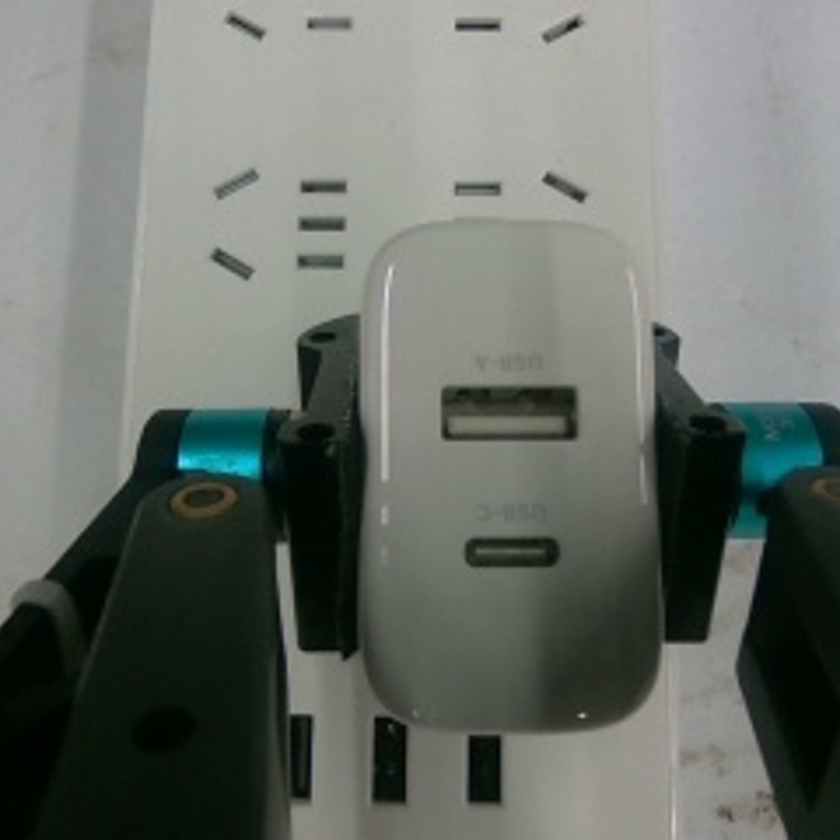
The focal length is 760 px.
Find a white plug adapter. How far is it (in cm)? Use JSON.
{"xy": [509, 586], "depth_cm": 8.3}
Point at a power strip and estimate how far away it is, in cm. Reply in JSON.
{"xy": [355, 120], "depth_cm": 12.6}
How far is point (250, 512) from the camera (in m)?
0.074
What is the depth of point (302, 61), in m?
0.128
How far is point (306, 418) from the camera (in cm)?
8.5
